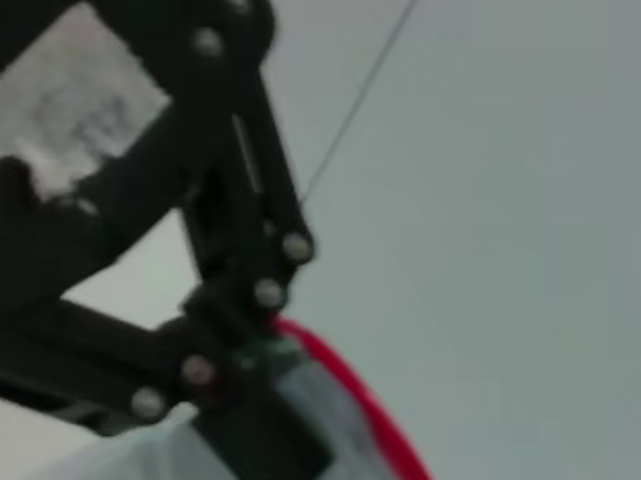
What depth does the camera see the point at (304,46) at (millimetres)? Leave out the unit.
449
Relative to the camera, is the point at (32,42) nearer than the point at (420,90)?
Yes.
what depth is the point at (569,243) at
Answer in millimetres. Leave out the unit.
335
